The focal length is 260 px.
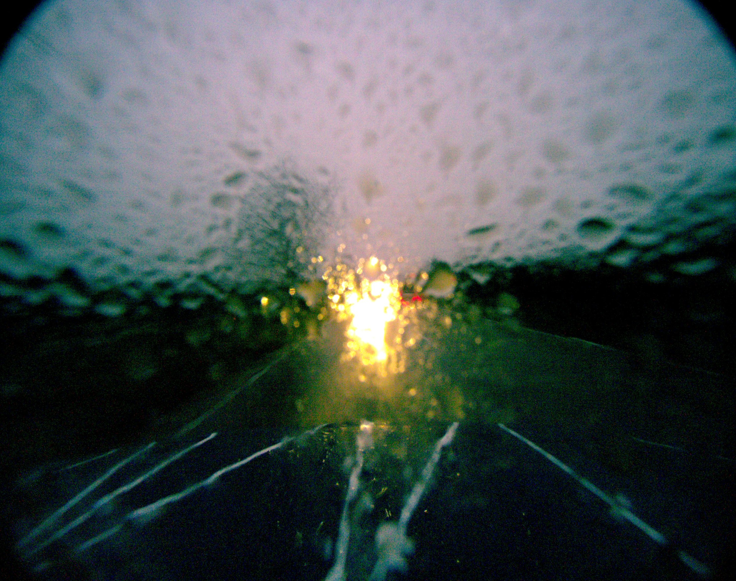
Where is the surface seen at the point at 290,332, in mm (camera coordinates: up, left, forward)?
(-1662, 3344, 10892)

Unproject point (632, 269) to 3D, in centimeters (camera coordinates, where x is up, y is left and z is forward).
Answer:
(92, -1022, 1004)

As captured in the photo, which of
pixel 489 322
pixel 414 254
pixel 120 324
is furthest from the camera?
pixel 120 324

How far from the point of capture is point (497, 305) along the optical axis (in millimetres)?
19017

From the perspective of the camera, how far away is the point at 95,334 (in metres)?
16.9

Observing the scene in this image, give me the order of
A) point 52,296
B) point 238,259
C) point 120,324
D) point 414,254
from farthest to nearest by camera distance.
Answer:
point 120,324 → point 52,296 → point 238,259 → point 414,254

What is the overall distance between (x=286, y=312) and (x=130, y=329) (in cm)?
1158

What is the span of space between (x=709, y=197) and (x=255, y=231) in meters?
17.5

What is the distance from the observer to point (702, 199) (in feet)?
34.8

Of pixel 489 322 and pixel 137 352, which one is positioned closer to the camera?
pixel 137 352

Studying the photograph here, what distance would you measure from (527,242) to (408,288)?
69308mm

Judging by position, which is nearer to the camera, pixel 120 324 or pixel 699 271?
pixel 699 271

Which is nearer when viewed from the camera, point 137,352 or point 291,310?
point 137,352

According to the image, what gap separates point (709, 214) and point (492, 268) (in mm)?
16029

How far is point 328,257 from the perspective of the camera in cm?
3114

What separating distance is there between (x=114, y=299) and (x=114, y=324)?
4.42 metres

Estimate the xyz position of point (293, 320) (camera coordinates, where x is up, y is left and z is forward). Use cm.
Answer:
(-175, 493, 1683)

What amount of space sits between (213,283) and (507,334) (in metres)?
13.2

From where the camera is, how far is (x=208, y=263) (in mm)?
11320

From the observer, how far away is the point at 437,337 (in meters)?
9.08

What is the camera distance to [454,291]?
33319mm

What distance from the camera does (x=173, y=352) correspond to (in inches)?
346

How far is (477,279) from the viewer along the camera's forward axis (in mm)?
25333
